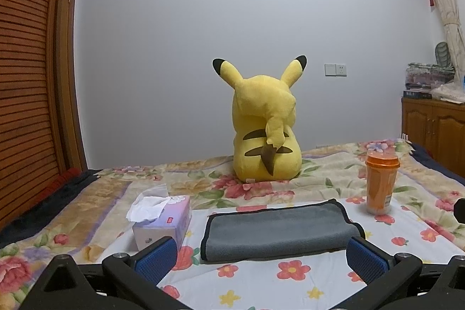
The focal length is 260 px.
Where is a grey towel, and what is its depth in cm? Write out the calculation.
Location: (279, 230)
Endpoints: (201, 241), (357, 223)
Size in pixels = sqrt((357 - 201)^2 + (241 - 223)^2) = 157 px
Physical size ≈ 30.5 cm
Depth = focal length * physical size / size in pixels = 260 * 30.5 / 157 = 50.5 cm
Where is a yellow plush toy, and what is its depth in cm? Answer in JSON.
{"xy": [266, 131], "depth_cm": 83.4}
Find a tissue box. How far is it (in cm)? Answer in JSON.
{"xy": [162, 221], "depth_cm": 47.9}
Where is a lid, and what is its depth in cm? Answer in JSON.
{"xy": [383, 160], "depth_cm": 54.7}
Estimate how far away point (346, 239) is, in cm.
46.8
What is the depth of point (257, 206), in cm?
66.9
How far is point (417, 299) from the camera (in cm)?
6.0
